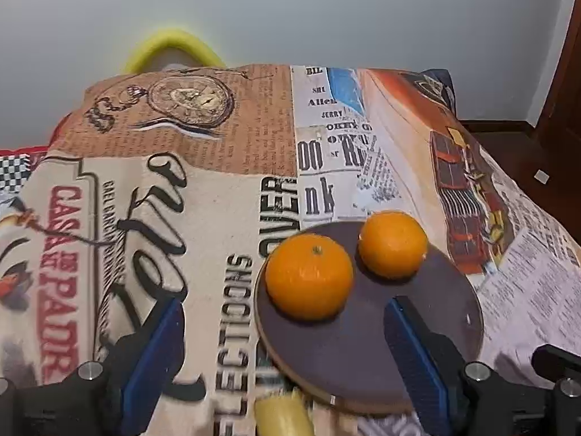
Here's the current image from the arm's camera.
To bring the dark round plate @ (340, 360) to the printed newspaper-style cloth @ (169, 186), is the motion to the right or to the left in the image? Left.
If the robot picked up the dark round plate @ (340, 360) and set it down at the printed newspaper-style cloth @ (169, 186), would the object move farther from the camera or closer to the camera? Farther.
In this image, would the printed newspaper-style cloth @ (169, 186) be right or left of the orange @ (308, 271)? Left.
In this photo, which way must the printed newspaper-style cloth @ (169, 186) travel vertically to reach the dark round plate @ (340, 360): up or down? Down.
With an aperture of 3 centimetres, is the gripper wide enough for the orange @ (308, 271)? Nope.
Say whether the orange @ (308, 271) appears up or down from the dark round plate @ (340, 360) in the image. Up.
